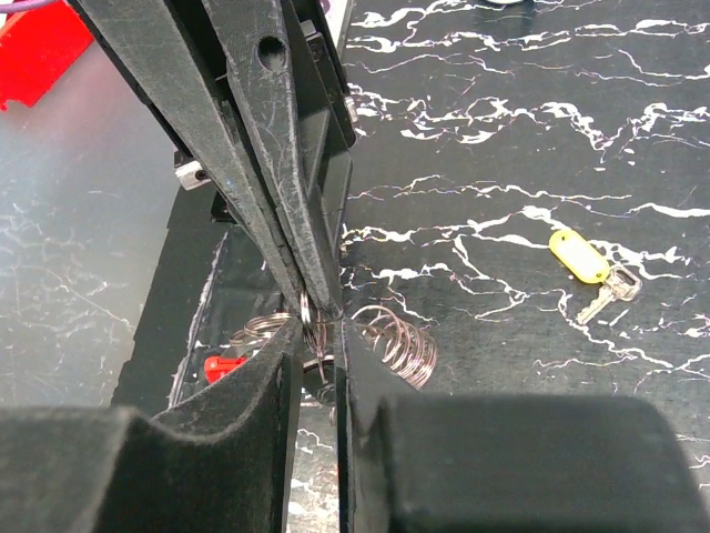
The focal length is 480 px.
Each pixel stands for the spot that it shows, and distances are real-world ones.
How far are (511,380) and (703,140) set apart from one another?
0.806 feet

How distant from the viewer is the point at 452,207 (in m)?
0.392

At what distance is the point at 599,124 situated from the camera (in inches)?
15.78

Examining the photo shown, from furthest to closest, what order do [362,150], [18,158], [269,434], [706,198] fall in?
[18,158] > [362,150] > [706,198] > [269,434]

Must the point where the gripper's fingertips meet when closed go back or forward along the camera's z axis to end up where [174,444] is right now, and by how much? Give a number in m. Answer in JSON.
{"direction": "back", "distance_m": 0.107}

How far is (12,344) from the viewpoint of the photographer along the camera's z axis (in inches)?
16.23

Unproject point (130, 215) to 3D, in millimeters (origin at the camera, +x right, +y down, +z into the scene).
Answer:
(-214, -48, 451)

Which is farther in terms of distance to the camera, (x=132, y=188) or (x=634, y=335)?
(x=132, y=188)

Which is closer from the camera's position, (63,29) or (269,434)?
(269,434)

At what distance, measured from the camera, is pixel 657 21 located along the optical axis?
1.435 ft

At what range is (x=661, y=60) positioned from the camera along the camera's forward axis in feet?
1.373

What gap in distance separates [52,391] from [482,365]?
13.43 inches

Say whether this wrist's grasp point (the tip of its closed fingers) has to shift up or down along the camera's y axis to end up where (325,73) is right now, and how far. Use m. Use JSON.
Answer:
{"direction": "up", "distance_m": 0.089}

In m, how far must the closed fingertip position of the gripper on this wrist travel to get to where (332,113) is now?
0.082

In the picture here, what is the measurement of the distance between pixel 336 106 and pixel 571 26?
1.243ft

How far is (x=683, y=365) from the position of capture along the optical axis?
31.0 centimetres

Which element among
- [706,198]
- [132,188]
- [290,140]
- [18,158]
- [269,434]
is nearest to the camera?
[269,434]

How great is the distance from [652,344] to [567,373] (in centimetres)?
5.9

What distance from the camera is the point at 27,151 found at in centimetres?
52.4

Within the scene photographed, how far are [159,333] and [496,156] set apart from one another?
1.036 ft

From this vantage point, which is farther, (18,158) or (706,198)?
(18,158)

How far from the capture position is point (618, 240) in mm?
355

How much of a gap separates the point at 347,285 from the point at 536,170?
179 millimetres

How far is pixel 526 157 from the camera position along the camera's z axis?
0.400 m

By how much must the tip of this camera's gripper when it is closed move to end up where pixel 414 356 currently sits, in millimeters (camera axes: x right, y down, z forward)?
(54, 45, 195)

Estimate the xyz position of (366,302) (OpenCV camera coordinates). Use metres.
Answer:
(0.009, 0.028, 0.369)

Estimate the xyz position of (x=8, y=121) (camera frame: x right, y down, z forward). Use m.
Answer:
(-0.412, -0.172, 0.555)
